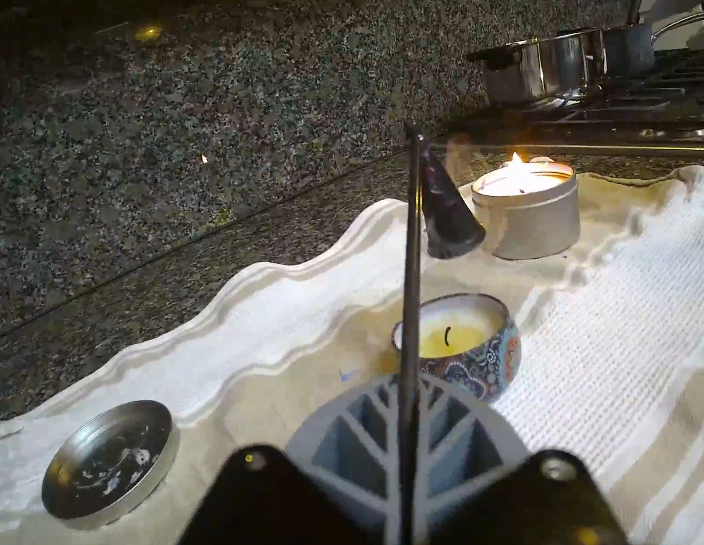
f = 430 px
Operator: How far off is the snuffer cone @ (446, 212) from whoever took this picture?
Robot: 200 millimeters
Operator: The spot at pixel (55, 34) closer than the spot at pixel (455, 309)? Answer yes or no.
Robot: No
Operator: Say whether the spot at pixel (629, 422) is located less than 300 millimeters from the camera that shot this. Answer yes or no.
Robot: Yes
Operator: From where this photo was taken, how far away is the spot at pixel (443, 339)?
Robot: 206 millimeters
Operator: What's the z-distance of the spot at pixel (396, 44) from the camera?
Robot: 716 millimeters
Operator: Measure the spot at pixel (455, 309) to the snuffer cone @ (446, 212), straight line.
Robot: 54 millimeters
